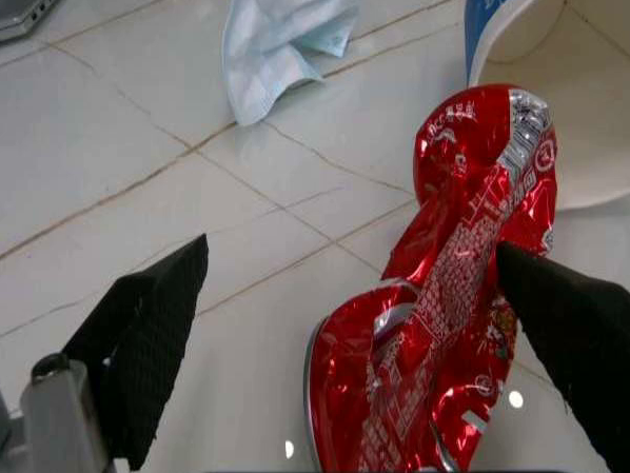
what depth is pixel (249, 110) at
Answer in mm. 238 millimeters from the camera.
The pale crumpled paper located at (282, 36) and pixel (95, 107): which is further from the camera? Pixel (95, 107) is more distant.
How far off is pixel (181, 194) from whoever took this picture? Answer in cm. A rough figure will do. Close to 22 centimeters.
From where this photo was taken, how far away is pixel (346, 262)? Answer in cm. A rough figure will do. Approximately 17 centimeters.
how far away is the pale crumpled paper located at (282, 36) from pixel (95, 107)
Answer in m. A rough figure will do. That's roughly 0.18 meters.
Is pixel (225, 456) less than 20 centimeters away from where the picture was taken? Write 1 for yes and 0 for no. 1
